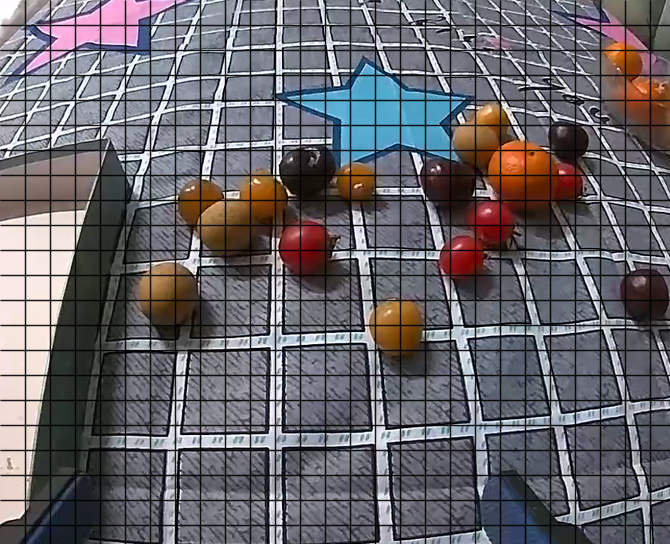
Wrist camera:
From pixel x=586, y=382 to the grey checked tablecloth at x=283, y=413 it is 135 millimeters.
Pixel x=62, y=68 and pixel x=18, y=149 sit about 117 millimeters from each other.
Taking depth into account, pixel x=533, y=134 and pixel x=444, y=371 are 193 millimeters apart.
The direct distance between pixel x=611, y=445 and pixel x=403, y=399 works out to 98 millimeters.
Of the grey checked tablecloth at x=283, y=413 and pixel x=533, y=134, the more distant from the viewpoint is pixel x=533, y=134.
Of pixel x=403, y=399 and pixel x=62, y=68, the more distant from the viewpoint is pixel x=62, y=68.
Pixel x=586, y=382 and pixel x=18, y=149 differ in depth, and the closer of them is pixel x=586, y=382.
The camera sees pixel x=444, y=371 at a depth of 185 millimeters.
